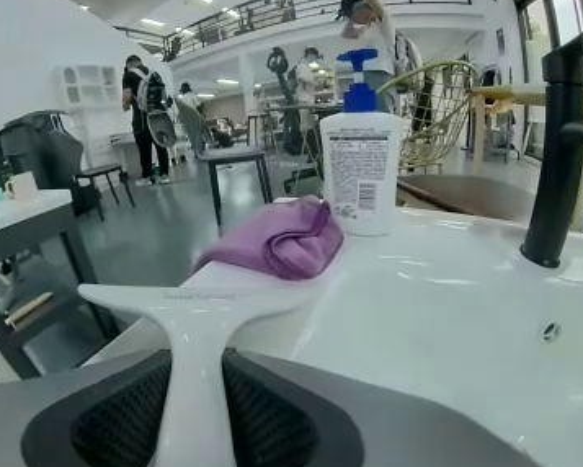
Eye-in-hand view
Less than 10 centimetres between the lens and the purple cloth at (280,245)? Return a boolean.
False
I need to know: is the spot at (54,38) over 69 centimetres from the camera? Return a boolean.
True
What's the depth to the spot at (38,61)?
143 centimetres.
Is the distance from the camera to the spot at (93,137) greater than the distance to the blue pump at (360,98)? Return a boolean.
True
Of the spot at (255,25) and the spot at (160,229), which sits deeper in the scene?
The spot at (255,25).
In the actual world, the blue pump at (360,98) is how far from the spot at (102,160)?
358 centimetres.
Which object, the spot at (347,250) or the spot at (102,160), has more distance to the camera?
The spot at (102,160).
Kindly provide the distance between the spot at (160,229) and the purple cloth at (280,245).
154 centimetres.
